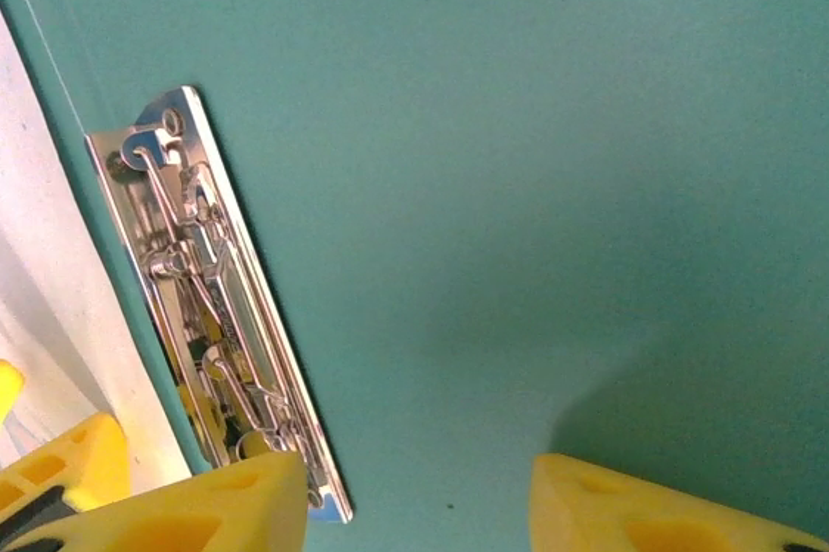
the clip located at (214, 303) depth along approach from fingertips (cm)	3.8
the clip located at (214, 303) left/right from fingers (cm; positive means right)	-4.3
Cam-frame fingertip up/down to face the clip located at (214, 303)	up
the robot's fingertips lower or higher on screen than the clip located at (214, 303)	lower
